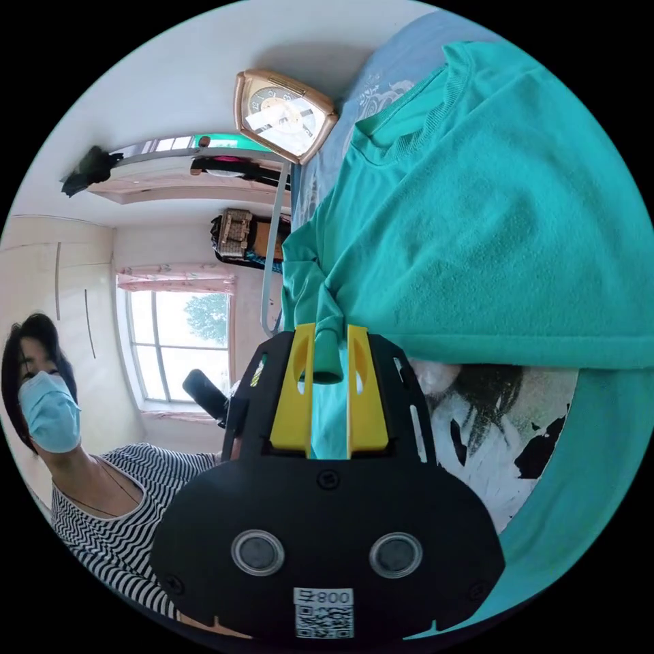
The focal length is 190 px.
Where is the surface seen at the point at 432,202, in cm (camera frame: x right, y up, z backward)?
(10.3, 13.0, -14.9)

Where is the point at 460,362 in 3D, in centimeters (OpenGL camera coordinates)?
(10.0, -2.4, -12.4)

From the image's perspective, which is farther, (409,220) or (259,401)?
(409,220)

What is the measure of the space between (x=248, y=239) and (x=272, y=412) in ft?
9.13

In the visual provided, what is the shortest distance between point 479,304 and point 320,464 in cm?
14.6

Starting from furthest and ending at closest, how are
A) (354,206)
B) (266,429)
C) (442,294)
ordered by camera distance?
1. (354,206)
2. (442,294)
3. (266,429)

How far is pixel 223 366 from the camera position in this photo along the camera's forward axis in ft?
11.91

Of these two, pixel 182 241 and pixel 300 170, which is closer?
pixel 300 170

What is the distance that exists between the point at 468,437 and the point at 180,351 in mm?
4414

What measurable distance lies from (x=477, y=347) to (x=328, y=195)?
47.8 cm

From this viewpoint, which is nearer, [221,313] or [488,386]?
[488,386]

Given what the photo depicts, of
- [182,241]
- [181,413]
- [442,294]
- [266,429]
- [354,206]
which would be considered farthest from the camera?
[181,413]

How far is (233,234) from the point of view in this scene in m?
2.06

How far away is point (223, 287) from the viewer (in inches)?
119.37

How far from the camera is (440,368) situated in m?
0.15

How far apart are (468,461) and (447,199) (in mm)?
229

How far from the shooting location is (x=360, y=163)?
281mm

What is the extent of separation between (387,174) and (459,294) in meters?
0.22

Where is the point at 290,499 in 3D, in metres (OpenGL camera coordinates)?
(-0.011, -0.045, -0.038)

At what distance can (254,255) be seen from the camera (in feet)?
8.01

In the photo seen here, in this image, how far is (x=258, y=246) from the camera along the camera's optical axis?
7.839ft

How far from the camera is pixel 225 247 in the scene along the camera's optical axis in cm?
210.1

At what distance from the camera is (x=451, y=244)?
137 mm
